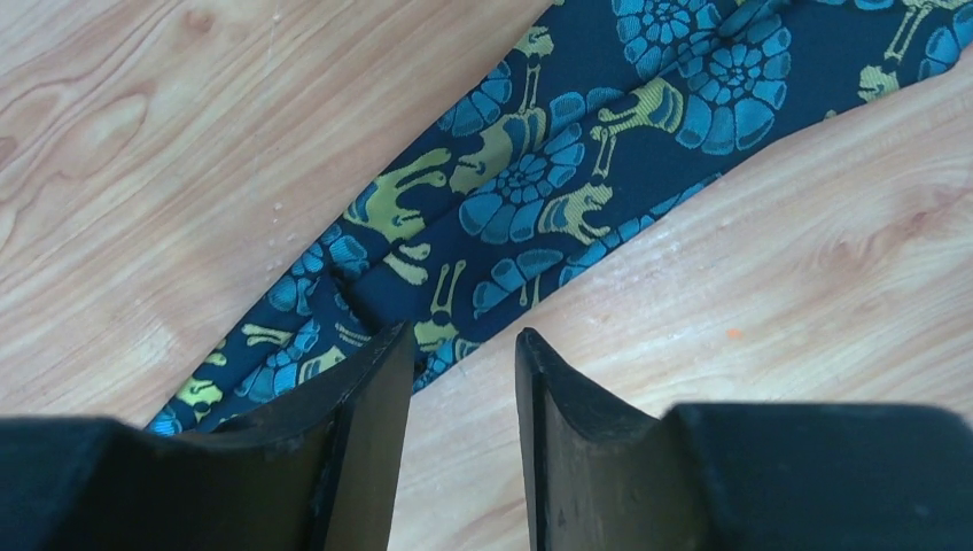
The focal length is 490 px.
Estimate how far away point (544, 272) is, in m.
0.161
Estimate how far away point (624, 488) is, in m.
0.045
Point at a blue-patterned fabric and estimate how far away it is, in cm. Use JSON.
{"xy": [643, 91], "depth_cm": 14.4}
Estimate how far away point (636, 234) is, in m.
0.158
